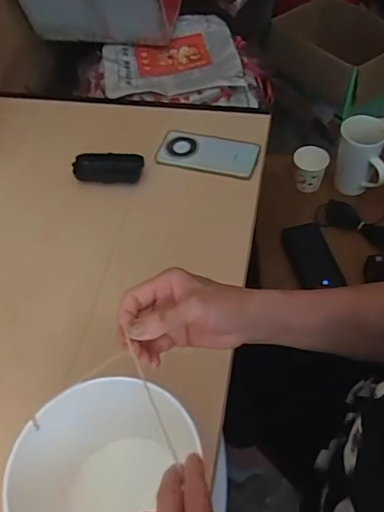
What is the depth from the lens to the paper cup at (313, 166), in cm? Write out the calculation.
Opposite edges: (311, 145), (311, 193)
True size parallel to the image plane: about 9.9 cm
Size in the image = 193 - 145 = 48 px
Focal length: about 500 px
Depth = focal length * true size / size in the image = 500 * 9.9 / 48 = 103.1 cm
